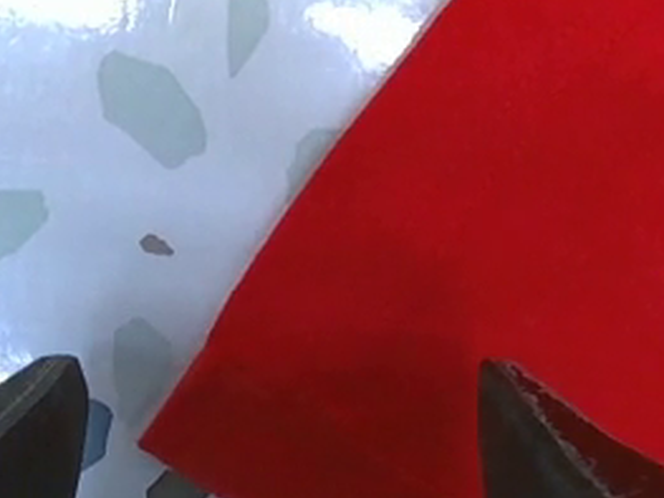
### How far off is point (46,246) from whoever took this picture? Roughly is fine.
6 inches

### Can you tell how far point (528,400) is from the camera? Roughly is fine.
5 inches

### Quick check: how far is point (6,142) from point (528,400)? Roughly is fine.
4 inches

### I want to know how far point (579,104) is from the camera. Roughly is fine.
6 inches

### From where this photo was taken, how far away is point (6,142)? Roughly is fine.
6 inches

### Is point (624,66) less than 3 inches from the camera?
no

### Distance of point (21,145) from the lens? Roughly is fine.
6 inches

